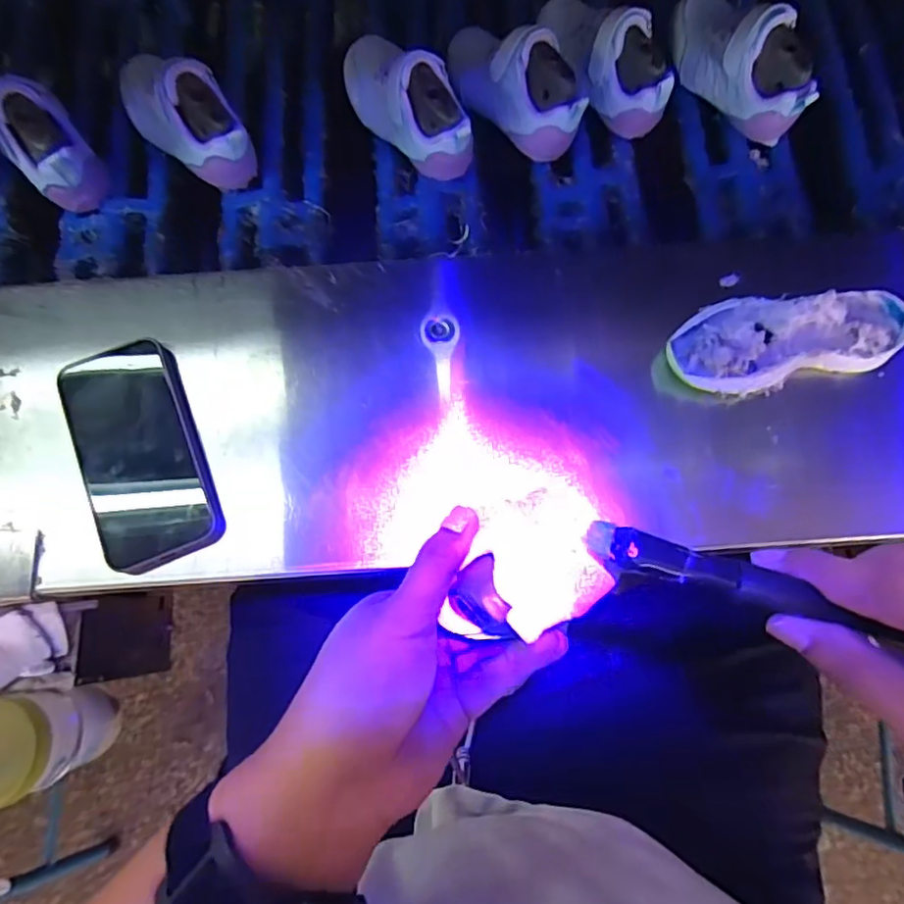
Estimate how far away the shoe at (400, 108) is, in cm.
50.5
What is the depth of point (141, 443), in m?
0.417
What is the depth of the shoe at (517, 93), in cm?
50.9
